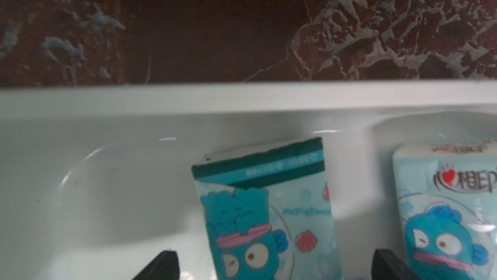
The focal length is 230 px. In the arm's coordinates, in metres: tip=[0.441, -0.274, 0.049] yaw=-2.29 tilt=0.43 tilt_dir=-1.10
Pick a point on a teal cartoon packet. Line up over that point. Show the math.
Teal cartoon packet: at (262, 192)
Going straight down, the gripper lands at: (275, 259)
Error right in the image ~ -0.006 m
Error up in the image ~ 0.028 m
Image right, in the arm's axes = (cos(yaw), sin(yaw)) = (cos(-2.29), sin(-2.29)) = (-0.659, -0.752)
Image up, in the arm's axes = (-sin(yaw), cos(yaw)) = (0.752, -0.659)
Move = error right * image right + error up * image up = -0.006 * (-0.659, -0.752) + 0.028 * (0.752, -0.659) = (0.025, -0.014) m
Target = tip + move = (0.441, -0.274) + (0.025, -0.014) = (0.466, -0.288) m
Length of the move = sqrt(0.025**2 + (-0.014)**2) = 0.029 m
Already lined up (within 0.02 m)? 0.029 >= 0.02, so no
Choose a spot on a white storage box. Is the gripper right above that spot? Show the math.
White storage box: at (70, 192)
Going straight down, the gripper lands at: (275, 259)
Error right in the image ~ -0.089 m
Error up in the image ~ 0.023 m
Image right, in the arm's axes = (cos(yaw), sin(yaw)) = (cos(-2.29), sin(-2.29)) = (-0.659, -0.752)
Image up, in the arm's axes = (-sin(yaw), cos(yaw)) = (0.752, -0.659)
Move = error right * image right + error up * image up = -0.089 * (-0.659, -0.752) + 0.023 * (0.752, -0.659) = (0.076, 0.052) m
Target = tip + move = (0.441, -0.274) + (0.076, 0.052) = (0.517, -0.222) m
Length of the move = sqrt(0.076**2 + 0.052**2) = 0.092 m
Lined up (within 0.02 m)? 0.092 >= 0.02, so no
